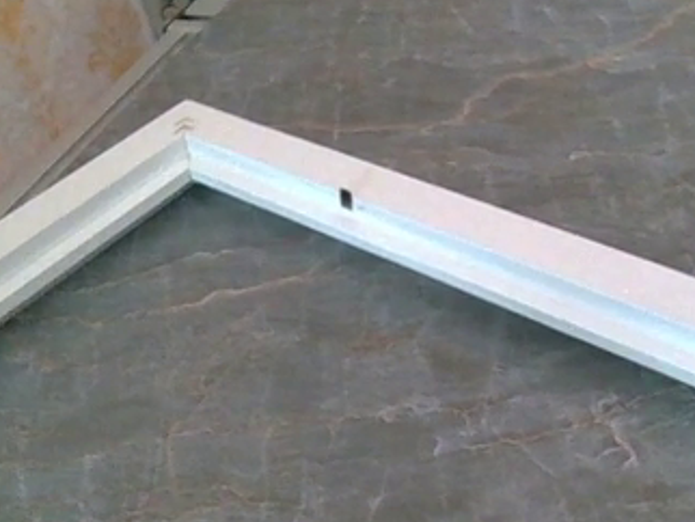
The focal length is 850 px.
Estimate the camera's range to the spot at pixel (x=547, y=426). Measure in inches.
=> Close to 8.4 inches.
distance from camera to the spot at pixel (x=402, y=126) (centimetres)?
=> I'd say 33.3 centimetres.
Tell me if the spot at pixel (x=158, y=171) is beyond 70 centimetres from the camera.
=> Nope
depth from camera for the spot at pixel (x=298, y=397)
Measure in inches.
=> The depth is 9.3 inches.
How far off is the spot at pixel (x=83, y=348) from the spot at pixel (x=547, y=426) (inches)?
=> 5.6 inches
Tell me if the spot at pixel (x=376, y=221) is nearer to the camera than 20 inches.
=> Yep
